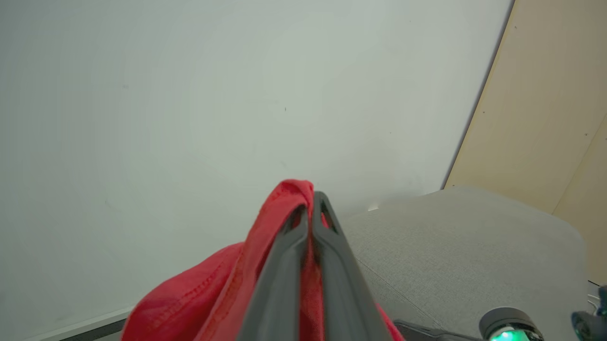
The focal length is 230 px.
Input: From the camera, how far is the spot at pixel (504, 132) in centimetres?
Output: Relative to the camera, the spot at pixel (504, 132) sits at a depth of 112.6 centimeters.
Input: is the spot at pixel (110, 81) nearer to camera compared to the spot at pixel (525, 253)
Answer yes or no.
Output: yes
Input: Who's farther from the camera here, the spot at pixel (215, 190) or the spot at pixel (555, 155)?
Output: Between the spot at pixel (215, 190) and the spot at pixel (555, 155), the more distant from the lens is the spot at pixel (555, 155).
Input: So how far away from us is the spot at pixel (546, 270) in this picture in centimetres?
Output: From the lens, the spot at pixel (546, 270) is about 52.1 centimeters away.
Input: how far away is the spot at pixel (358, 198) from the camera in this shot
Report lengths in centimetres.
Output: The depth of the spot at pixel (358, 198) is 101.8 centimeters.
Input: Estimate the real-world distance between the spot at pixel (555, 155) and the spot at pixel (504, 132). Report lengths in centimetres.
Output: The segment joining the spot at pixel (555, 155) and the spot at pixel (504, 132) has a length of 23.0 centimeters.
